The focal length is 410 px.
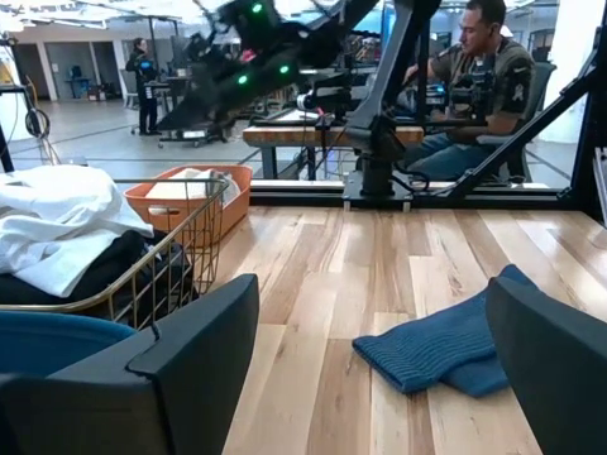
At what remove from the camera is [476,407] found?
30.5cm

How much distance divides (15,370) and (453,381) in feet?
0.961

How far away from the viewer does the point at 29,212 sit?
0.328m

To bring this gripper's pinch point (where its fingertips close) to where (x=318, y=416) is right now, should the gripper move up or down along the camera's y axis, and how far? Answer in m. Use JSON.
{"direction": "down", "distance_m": 0.124}

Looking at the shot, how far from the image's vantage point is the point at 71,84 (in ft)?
15.776

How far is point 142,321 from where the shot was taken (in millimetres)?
346

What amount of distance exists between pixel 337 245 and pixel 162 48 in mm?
4685

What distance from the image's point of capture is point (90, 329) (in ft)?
0.651

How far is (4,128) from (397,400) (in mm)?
4500

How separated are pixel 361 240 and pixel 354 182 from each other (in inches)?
9.24

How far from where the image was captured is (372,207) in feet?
2.495

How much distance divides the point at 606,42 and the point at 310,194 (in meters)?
0.556

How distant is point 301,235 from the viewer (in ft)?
2.138

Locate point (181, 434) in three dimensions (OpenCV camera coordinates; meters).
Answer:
(-0.020, 0.034, 0.068)

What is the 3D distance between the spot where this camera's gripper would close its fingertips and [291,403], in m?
0.249

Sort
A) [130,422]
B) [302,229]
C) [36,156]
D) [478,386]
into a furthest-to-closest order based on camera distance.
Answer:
[36,156], [302,229], [478,386], [130,422]

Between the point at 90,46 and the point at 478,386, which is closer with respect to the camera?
the point at 478,386

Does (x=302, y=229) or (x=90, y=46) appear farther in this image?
(x=90, y=46)

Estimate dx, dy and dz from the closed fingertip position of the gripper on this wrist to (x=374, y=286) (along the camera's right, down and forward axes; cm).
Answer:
(6.7, 5.1, 37.9)

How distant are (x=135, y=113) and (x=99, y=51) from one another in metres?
0.739

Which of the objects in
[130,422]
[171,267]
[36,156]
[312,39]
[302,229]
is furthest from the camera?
[36,156]

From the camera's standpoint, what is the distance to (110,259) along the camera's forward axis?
12.95 inches

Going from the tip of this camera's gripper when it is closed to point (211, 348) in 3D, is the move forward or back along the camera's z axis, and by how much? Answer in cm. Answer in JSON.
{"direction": "back", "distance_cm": 3.1}

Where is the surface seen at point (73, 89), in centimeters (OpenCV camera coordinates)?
(-257.7, -156.1, 482.4)

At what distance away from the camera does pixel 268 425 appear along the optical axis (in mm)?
307

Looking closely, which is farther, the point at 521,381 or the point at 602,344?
the point at 521,381

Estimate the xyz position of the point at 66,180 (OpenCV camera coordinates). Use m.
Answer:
(-0.205, -0.041, 0.371)
